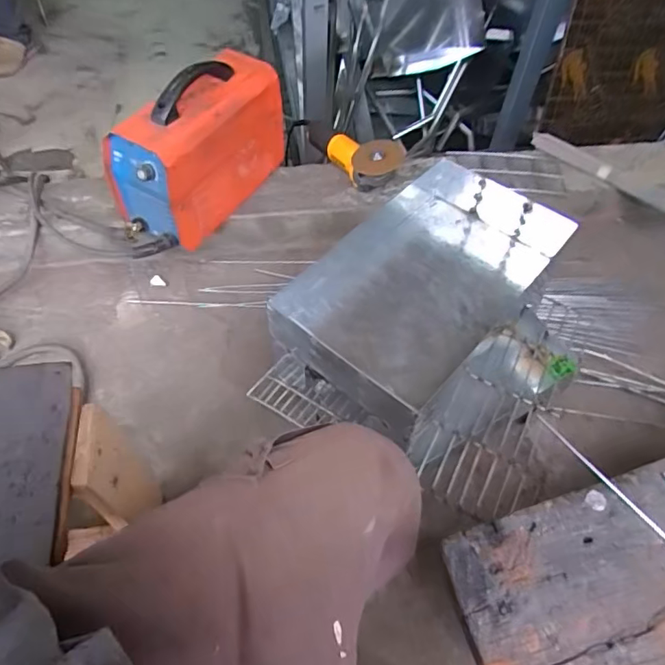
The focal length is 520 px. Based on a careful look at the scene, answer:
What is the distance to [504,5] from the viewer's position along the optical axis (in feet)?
5.39

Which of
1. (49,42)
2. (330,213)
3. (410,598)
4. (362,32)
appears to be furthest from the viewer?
(49,42)

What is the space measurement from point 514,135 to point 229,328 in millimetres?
992

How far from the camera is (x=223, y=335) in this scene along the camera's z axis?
96.9cm

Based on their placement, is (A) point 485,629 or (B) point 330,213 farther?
(B) point 330,213

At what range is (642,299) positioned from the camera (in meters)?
1.03

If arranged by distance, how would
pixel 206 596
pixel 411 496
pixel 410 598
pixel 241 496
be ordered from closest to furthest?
pixel 206 596
pixel 241 496
pixel 411 496
pixel 410 598

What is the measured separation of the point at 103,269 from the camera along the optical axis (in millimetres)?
1051

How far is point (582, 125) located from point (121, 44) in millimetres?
1798

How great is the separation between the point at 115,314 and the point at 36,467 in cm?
51.4

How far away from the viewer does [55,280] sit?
1047mm

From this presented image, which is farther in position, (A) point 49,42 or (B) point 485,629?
(A) point 49,42

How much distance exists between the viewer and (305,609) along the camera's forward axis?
0.37m

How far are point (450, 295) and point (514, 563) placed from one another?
14.90 inches

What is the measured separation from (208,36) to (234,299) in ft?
5.41

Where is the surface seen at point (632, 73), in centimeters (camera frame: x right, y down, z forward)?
(66.8, -57.7, 115.3)

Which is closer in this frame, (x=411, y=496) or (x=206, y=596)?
(x=206, y=596)

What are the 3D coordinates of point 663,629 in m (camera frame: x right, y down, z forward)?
(0.235, 0.210, 0.367)

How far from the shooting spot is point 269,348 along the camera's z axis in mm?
921

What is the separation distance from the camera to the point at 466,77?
1697 mm

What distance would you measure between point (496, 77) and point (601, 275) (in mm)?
963

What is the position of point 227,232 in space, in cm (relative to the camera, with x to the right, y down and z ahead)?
(-20.7, -19.9, 102.6)

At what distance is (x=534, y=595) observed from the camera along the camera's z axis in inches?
14.82
